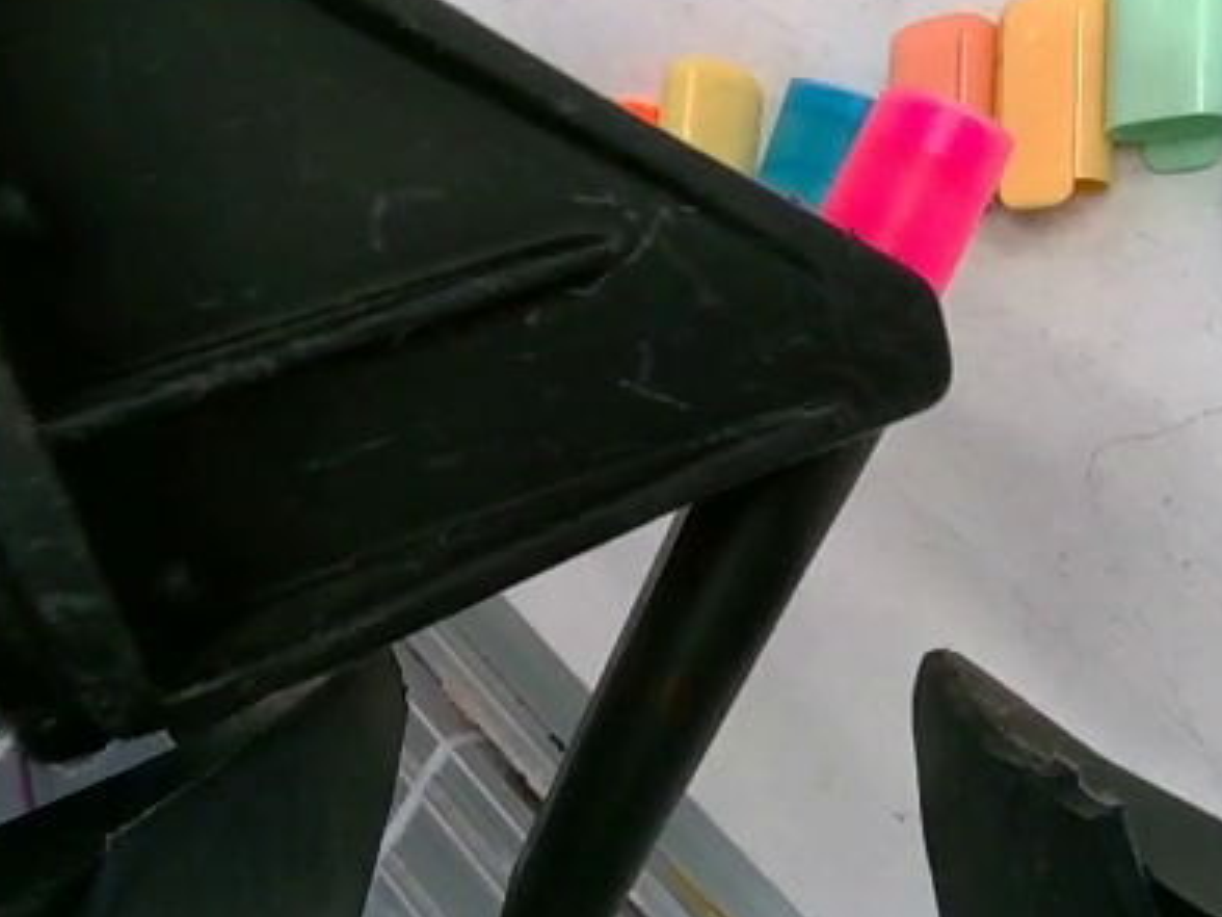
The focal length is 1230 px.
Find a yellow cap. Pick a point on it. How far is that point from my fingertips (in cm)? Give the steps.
Where the fingertips would meet: pixel (653, 681), depth ≈ 14.9 cm
Yellow cap: pixel (1048, 82), depth ≈ 23.5 cm
Ahead = object depth - fingertip depth = 23.5 - 14.9 = 8.6 cm
Right of the fingertips ≈ 7.3 cm
Down from the fingertips ≈ -10.6 cm
Distance = √(ahead² + right² + down²) = √(8.6² + 7.3² + (-10.6)²) = 15.5 cm
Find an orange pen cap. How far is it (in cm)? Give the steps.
Position in the image: (942, 57)
Opposite edges: (890, 63), (995, 63)
Apparent size = 995 - 890 = 105 px
Real size ≈ 2.2 cm
Depth = focal length × real size / apparent size = 1230 × 2.2 / 105 = 25.8 cm
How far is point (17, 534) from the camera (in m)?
0.082
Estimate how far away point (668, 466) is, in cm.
11.1
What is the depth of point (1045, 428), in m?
0.254
